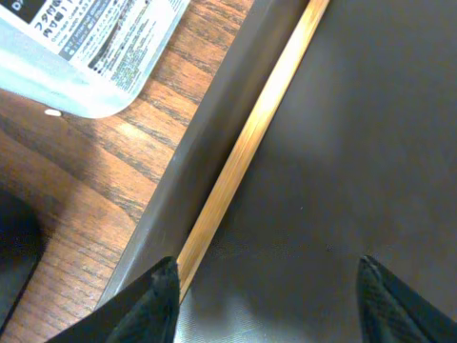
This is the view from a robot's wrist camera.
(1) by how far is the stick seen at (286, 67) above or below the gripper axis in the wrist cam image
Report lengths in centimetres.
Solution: Shift 5.8 cm up to line up.
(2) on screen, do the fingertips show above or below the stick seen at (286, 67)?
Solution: The fingertips appear below the stick seen at (286, 67) in the picture.
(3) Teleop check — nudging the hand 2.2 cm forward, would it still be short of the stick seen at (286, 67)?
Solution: Yes
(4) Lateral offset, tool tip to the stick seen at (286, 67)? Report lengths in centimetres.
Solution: 0.6 cm right.
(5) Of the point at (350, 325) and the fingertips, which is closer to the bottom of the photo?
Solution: The point at (350, 325) is nearer the bottom of the photo than the fingertips.
